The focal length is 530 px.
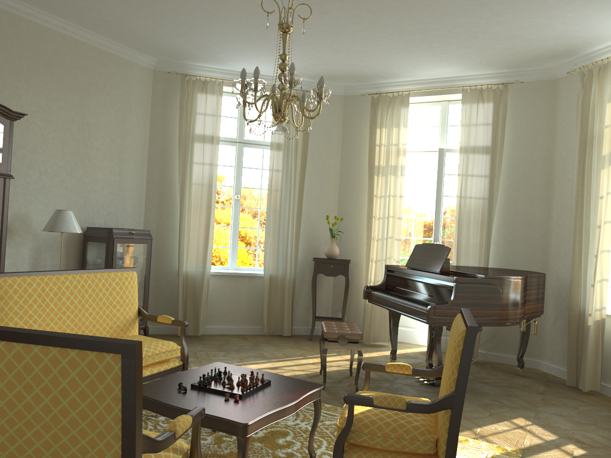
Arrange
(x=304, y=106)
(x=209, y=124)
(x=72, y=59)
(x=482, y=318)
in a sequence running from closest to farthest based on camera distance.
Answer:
(x=304, y=106) < (x=482, y=318) < (x=72, y=59) < (x=209, y=124)

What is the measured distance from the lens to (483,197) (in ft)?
21.5

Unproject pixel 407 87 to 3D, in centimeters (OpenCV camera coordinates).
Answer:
(140, -193, 722)

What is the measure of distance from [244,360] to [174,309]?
5.40 ft

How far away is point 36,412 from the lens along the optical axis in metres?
1.81

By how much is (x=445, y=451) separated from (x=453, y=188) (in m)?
4.96

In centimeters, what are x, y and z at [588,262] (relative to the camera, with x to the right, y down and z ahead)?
(290, 34, 542)

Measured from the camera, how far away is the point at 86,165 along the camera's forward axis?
20.2ft

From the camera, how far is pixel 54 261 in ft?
19.2

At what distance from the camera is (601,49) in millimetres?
5595

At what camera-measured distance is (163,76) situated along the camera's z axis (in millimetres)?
7025

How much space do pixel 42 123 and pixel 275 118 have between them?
3.34 metres

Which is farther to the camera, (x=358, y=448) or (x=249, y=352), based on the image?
(x=249, y=352)

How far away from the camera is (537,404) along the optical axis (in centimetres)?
495

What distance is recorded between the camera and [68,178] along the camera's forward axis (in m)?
5.97

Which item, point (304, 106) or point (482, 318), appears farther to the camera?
point (482, 318)

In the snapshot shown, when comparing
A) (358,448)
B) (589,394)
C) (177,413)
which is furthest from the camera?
(589,394)

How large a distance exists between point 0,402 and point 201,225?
17.0ft

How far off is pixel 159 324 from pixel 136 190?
179 centimetres

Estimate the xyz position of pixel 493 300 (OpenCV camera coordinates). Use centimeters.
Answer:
(168, 64, 474)

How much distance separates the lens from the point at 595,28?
5104mm

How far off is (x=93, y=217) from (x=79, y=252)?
44 centimetres

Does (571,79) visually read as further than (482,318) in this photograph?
Yes
